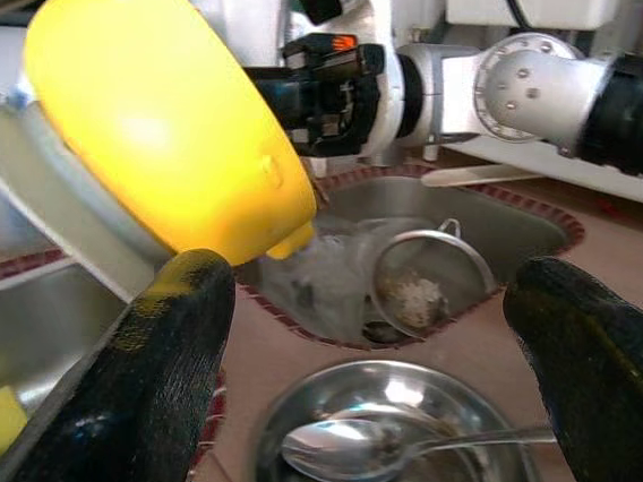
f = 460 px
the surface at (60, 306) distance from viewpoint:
46.7 centimetres
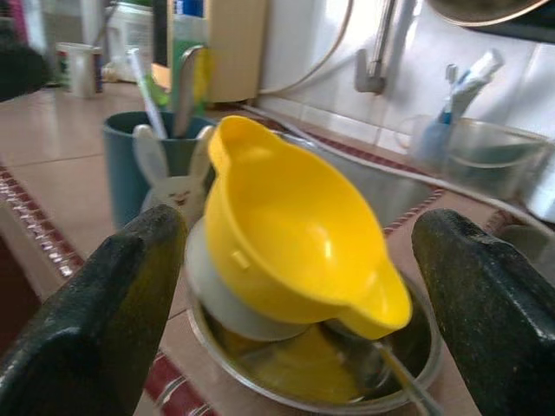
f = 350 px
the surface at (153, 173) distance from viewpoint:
22.2 centimetres
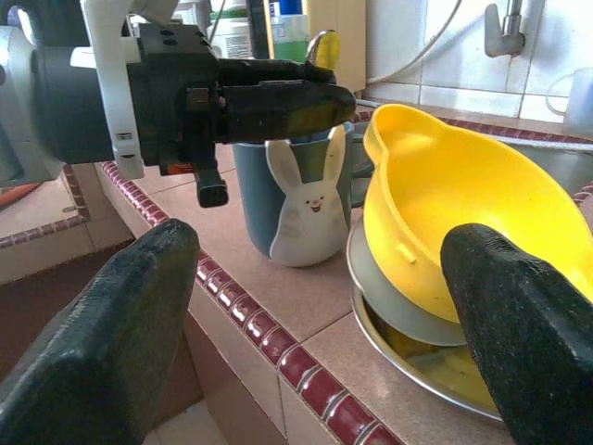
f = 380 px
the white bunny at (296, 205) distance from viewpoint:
23.5 centimetres
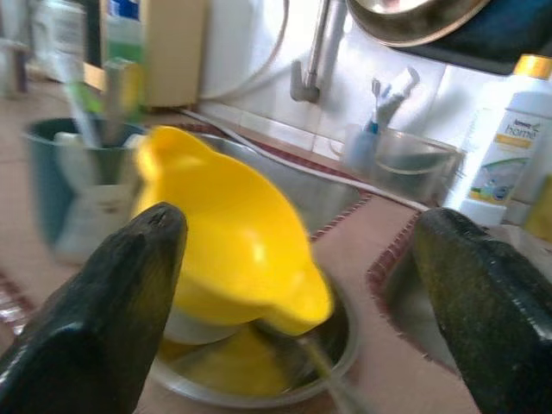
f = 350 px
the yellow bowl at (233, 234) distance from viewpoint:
23.7 centimetres
